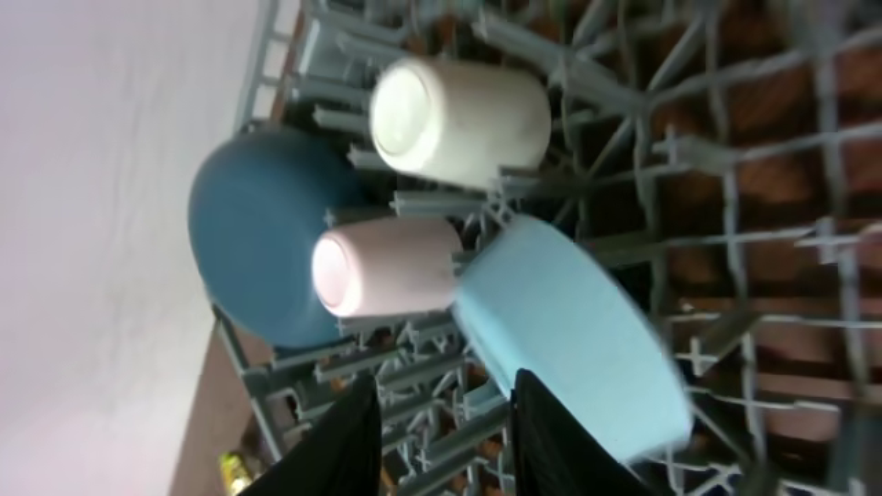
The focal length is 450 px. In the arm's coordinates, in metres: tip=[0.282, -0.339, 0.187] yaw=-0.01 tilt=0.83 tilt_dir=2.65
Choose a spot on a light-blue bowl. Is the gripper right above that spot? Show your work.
Light-blue bowl: at (608, 372)
Where the gripper would land: (597, 337)
Error right in the image ≈ 0.002 m
Error up in the image ≈ -0.013 m
Image right, in the arm's axes = (cos(yaw), sin(yaw)) = (cos(-0.01), sin(-0.01)) = (1.000, -0.010)
Image up, in the arm's axes = (-sin(yaw), cos(yaw)) = (0.010, 1.000)
Move = error right × image right + error up × image up = 0.002 × (1.000, -0.010) + (-0.013) × (0.010, 1.000) = (0.002, -0.013) m
Target = tip + move = (0.282, -0.339) + (0.002, -0.013) = (0.284, -0.352) m
Distance to move = √(0.002² + (-0.013)²) = 0.013 m
Lined up (within 0.02 m)? 0.013 < 0.02, so yes
